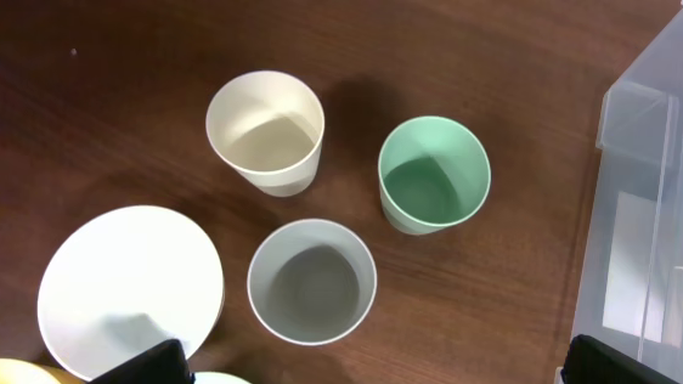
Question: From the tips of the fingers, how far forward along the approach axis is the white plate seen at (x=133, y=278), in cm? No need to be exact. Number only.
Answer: 19

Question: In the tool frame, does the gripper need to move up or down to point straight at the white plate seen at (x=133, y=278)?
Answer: down

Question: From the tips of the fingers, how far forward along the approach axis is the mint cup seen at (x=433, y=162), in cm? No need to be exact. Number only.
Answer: 25

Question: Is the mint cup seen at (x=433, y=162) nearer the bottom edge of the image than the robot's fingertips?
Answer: no

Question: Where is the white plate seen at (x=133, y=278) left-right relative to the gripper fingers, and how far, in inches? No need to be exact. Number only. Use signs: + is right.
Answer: -8

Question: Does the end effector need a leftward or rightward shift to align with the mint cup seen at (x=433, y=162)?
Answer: right

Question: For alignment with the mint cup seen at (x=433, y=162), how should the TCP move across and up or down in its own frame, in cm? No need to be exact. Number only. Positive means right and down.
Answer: 4, 3

